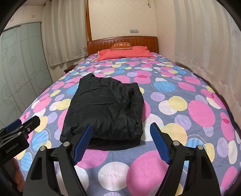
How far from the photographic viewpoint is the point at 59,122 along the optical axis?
1.121ft

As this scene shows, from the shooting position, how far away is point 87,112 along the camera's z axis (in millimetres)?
236

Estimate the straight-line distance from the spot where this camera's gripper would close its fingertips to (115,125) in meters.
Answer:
0.10

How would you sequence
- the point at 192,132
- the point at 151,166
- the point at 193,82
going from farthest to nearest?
the point at 193,82 > the point at 192,132 > the point at 151,166

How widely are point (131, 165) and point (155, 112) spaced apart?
22.8 centimetres

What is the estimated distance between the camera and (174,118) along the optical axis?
0.32m

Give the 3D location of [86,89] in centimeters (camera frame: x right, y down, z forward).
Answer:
(-14.1, -4.9, 35.0)

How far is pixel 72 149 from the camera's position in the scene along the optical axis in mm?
67

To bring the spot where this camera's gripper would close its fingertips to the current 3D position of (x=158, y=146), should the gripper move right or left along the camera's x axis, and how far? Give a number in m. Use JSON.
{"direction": "right", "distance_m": 0.039}

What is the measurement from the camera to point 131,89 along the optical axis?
35.0 cm

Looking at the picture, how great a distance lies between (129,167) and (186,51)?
1024mm

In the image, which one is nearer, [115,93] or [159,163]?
[159,163]

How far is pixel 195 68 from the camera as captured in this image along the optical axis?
0.58 meters

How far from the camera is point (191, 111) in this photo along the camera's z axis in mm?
320

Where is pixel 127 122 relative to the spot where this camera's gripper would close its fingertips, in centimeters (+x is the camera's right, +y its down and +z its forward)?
(1.4, 1.9, 10.3)

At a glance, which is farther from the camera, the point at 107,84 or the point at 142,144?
the point at 107,84

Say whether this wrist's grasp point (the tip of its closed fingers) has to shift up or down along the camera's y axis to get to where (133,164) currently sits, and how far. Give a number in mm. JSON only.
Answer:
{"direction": "down", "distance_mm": 135}

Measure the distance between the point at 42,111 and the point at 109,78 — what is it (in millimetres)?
450

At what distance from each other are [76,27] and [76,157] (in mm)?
2216

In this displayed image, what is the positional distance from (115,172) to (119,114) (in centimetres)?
16.4

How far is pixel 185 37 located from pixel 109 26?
1.50 m

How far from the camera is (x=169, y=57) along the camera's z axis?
1.16 m

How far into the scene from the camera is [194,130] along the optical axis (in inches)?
9.86

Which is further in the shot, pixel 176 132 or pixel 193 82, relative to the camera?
pixel 193 82

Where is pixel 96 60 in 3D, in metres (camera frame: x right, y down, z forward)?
(-0.411, -0.664, 1.374)

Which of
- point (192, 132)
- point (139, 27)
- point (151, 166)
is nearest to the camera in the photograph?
point (151, 166)

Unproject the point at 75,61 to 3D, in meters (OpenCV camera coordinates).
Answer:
(-1.070, -0.935, 1.829)
